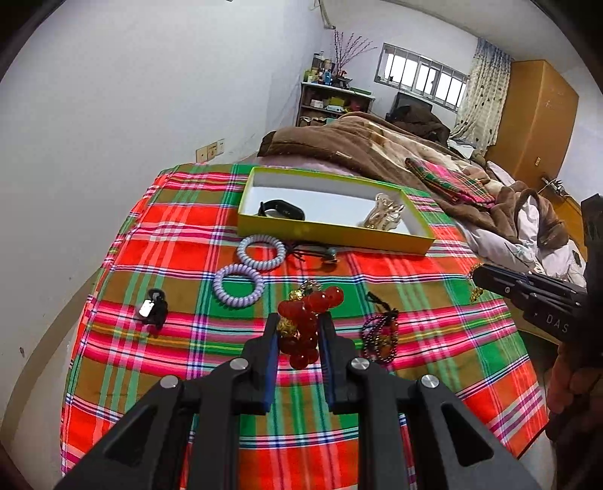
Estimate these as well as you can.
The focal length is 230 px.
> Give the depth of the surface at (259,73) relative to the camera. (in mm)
Close to 1181 mm.
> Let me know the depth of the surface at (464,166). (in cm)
128.0 cm, roughly.
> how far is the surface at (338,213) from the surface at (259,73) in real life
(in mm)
~1478 mm
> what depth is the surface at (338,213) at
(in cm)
The camera is 35.4 cm from the surface at (338,213).
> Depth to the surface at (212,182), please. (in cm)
Close to 37.6 cm.
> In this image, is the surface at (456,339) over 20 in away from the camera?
no
